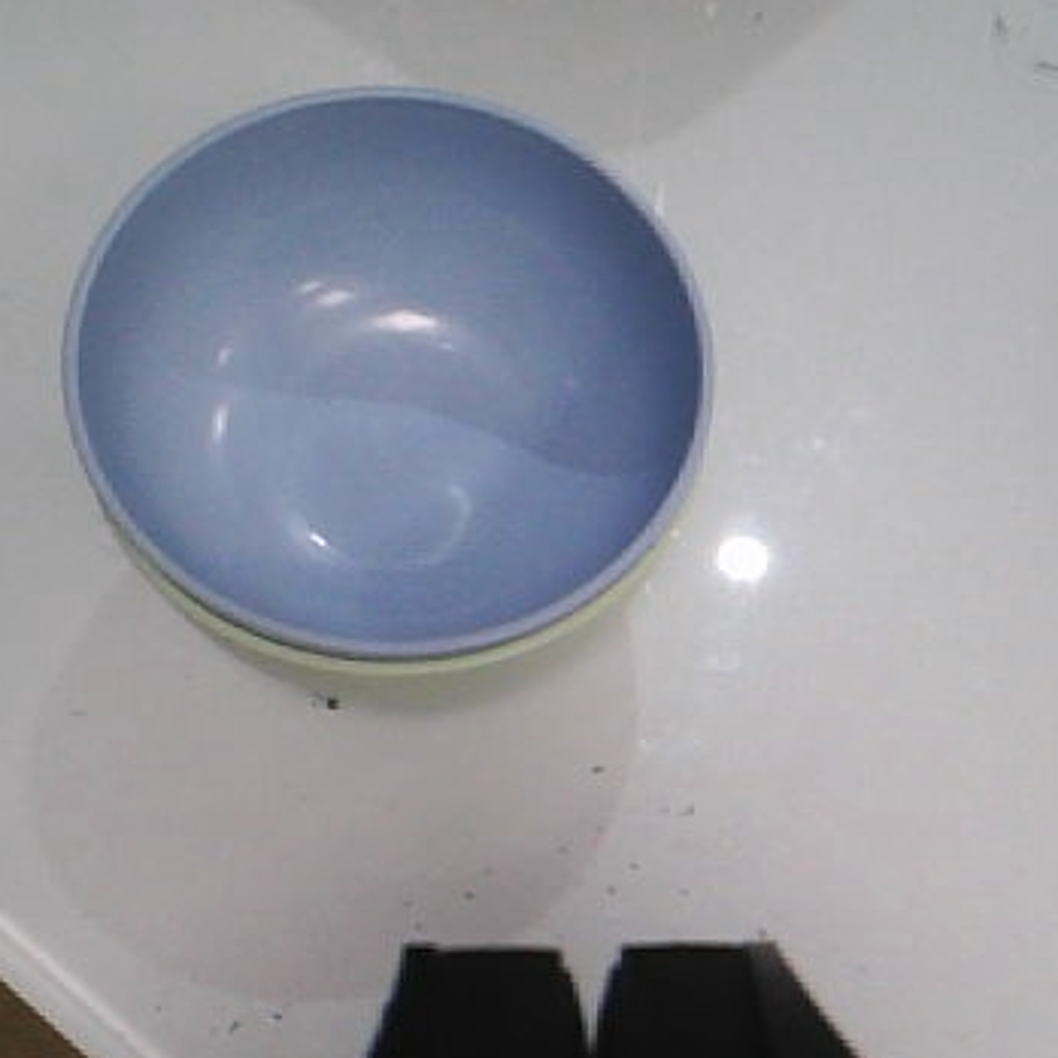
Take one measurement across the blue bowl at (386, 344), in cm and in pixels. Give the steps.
Physical size ≈ 13.4 cm
Opposite edges: (68, 377), (707, 377)
Size in pixels = 707 − 68 = 639 px
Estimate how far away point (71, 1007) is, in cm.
32.3
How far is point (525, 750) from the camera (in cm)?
35.4
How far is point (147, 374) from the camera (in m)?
0.332
